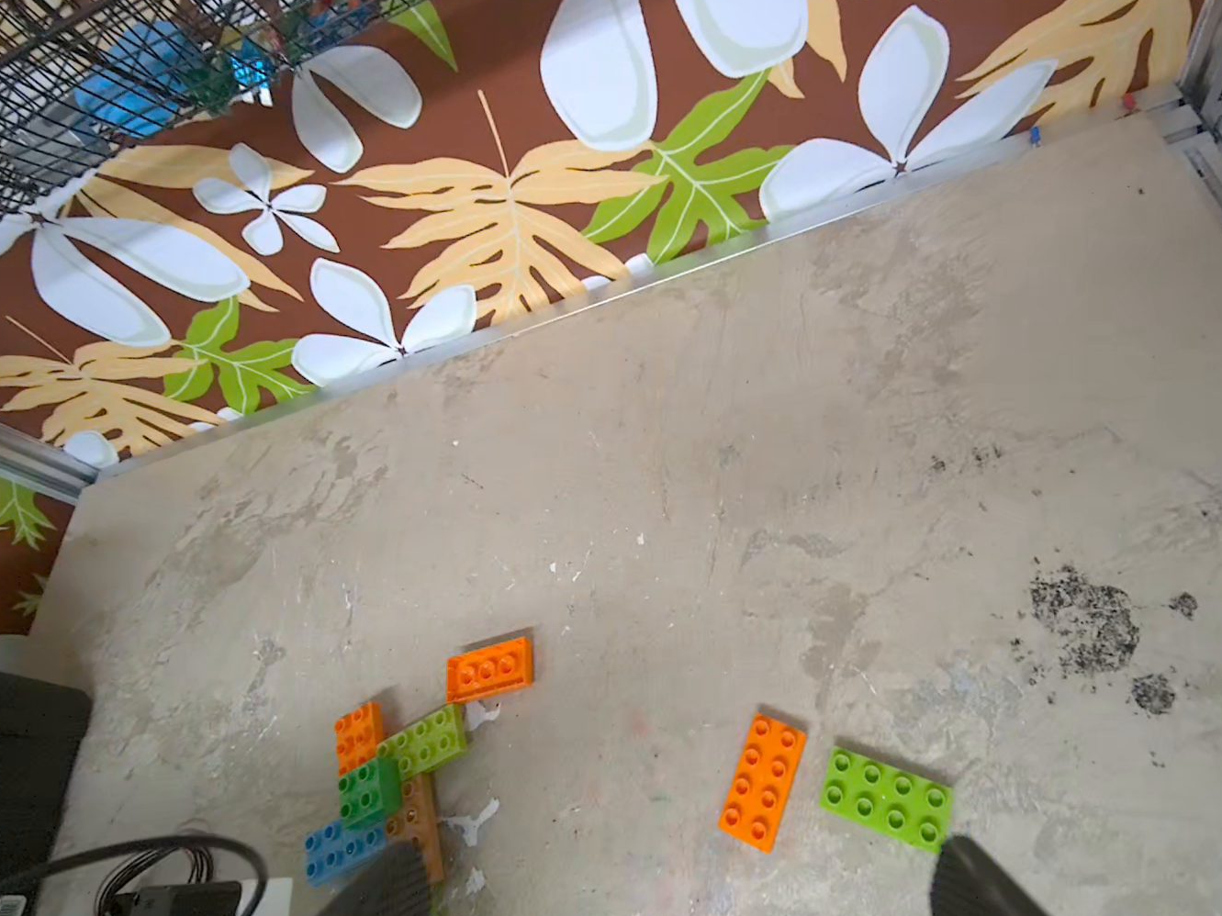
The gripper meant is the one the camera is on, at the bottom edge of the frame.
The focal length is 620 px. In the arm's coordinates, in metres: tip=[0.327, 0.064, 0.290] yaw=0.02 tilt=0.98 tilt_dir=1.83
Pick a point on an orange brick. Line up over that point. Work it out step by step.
Orange brick: at (753, 812)
Going straight down, the gripper lands at: (851, 866)
Error right in the image ≈ -0.050 m
Error up in the image ≈ 0.024 m
Image right, in the arm's axes = (cos(yaw), sin(yaw)) = (cos(0.02), sin(0.02)) = (1.000, 0.020)
Image up, in the arm's axes = (-sin(yaw), cos(yaw)) = (-0.020, 1.000)
Move = error right * image right + error up * image up = -0.050 * (1.000, 0.020) + 0.024 * (-0.020, 1.000) = (-0.050, 0.023) m
Goal = tip + move = (0.327, 0.064) + (-0.050, 0.023) = (0.277, 0.087) m
Length of the move = sqrt((-0.050)^2 + 0.023^2) = 0.055 m
Lined up before moving (within 0.02 m)? 0.055 >= 0.02, so no
